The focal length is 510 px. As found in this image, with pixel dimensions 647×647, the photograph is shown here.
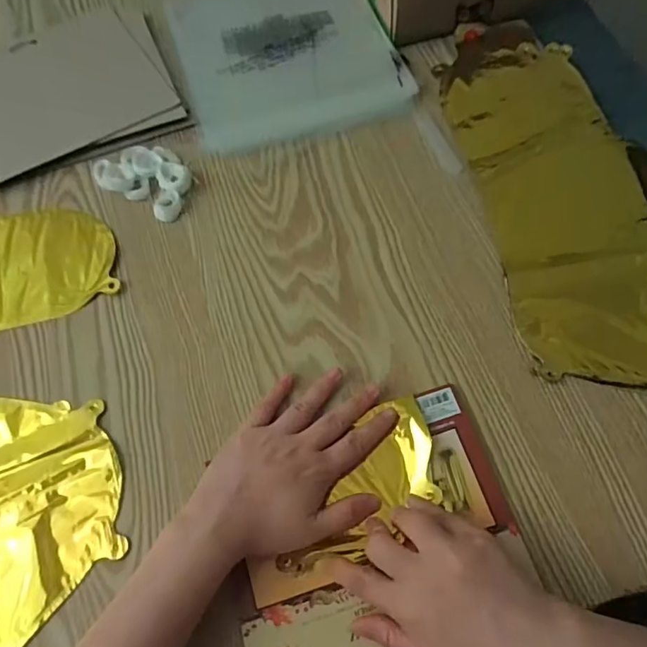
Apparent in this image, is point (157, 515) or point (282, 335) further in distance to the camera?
point (282, 335)

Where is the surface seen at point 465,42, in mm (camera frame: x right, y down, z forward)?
(154, -291, 587)

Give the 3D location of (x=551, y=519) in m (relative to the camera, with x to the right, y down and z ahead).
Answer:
(0.160, 0.137, 0.329)

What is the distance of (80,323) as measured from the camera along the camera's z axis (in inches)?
17.22

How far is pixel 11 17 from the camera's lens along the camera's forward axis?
64.9 cm

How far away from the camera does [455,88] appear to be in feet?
1.816

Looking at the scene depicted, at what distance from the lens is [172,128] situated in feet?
1.766

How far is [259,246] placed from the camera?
468 mm

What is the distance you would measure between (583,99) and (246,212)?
1.147 feet

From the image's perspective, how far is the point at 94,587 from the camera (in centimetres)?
33.0

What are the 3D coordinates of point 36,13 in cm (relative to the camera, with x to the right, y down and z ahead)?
(-30.9, -33.0, 65.2)

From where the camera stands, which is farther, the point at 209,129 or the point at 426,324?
the point at 209,129

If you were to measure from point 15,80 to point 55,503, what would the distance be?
0.442 m

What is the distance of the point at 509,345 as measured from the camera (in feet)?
1.318

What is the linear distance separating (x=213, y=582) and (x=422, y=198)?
362mm

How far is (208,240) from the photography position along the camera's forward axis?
47.4 cm

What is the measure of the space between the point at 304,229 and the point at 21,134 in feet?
0.997

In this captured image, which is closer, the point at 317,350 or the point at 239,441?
the point at 239,441

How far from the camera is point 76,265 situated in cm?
46.6

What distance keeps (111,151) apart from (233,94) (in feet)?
0.429

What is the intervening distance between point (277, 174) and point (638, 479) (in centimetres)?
40.0

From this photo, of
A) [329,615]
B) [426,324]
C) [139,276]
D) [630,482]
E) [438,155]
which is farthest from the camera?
[438,155]

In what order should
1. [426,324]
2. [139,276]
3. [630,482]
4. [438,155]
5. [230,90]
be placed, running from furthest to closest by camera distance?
1. [230,90]
2. [438,155]
3. [139,276]
4. [426,324]
5. [630,482]
